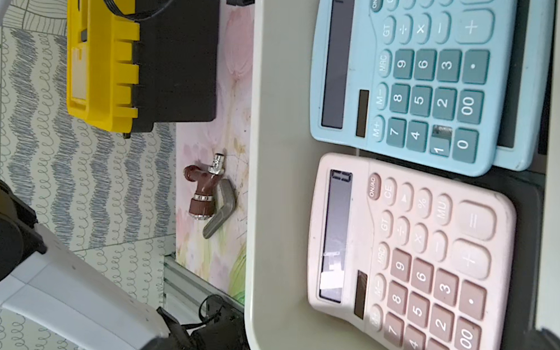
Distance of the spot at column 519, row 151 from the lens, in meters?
About 0.182 meters.

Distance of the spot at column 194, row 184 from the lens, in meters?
About 0.727 meters.

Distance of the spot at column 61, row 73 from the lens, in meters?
About 0.718 meters.

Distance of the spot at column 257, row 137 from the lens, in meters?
About 0.281 meters.

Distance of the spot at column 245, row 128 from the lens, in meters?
About 0.578 meters.

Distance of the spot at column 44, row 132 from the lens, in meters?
About 0.713 meters.

